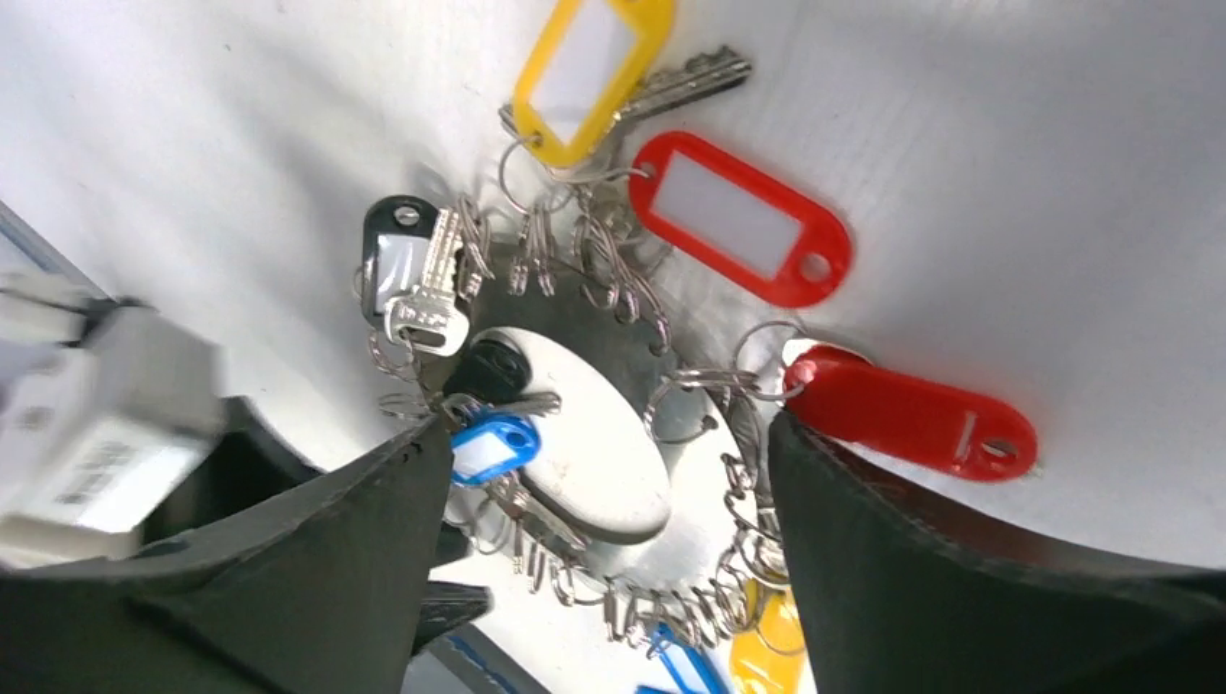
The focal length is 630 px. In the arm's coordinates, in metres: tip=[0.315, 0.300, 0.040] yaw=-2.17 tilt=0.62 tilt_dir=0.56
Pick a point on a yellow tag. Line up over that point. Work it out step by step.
Yellow tag: at (602, 36)
Going straight down, the gripper lands at: (656, 377)
Gap right in the image ≈ -0.015 m
Gap up in the image ≈ 0.081 m
Image right, in the arm's axes = (cos(yaw), sin(yaw)) = (cos(-2.17), sin(-2.17)) = (-0.564, -0.826)
Image up, in the arm's axes = (-sin(yaw), cos(yaw)) = (0.826, -0.564)
Move = gap right × image right + gap up × image up = -0.015 × (-0.564, -0.826) + 0.081 × (0.826, -0.564) = (0.075, -0.033) m
New position = tip + move = (0.315, 0.300) + (0.075, -0.033) = (0.390, 0.267) m
Distance to move = √(0.075² + (-0.033)²) = 0.082 m
Lined up before moving (within 0.02 m)? 0.082 ≥ 0.02, so no
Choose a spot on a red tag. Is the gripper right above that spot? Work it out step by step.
Red tag: at (713, 206)
Going straight down, the gripper lands at: (656, 377)
Gap right in the image ≈ 0.013 m
Gap up in the image ≈ 0.052 m
Image right, in the arm's axes = (cos(yaw), sin(yaw)) = (cos(-2.17), sin(-2.17)) = (-0.564, -0.826)
Image up, in the arm's axes = (-sin(yaw), cos(yaw)) = (0.826, -0.564)
Move = gap right × image right + gap up × image up = 0.013 × (-0.564, -0.826) + 0.052 × (0.826, -0.564) = (0.036, -0.040) m
New position = tip + move = (0.315, 0.300) + (0.036, -0.040) = (0.351, 0.260) m
Distance to move = √(0.036² + (-0.040)²) = 0.054 m
Lined up (within 0.02 m)? 0.054 ≥ 0.02, so no
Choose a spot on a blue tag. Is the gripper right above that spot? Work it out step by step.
Blue tag: at (496, 447)
Going straight down, the gripper lands at: (656, 377)
Gap right in the image ≈ -0.059 m
Gap up in the image ≈ -0.054 m
Image right, in the arm's axes = (cos(yaw), sin(yaw)) = (cos(-2.17), sin(-2.17)) = (-0.564, -0.826)
Image up, in the arm's axes = (-sin(yaw), cos(yaw)) = (0.826, -0.564)
Move = gap right × image right + gap up × image up = -0.059 × (-0.564, -0.826) + (-0.054) × (0.826, -0.564) = (-0.011, 0.079) m
New position = tip + move = (0.315, 0.300) + (-0.011, 0.079) = (0.304, 0.379) m
Distance to move = √((-0.011)² + 0.079²) = 0.080 m
Lined up (within 0.02 m)? 0.080 ≥ 0.02, so no
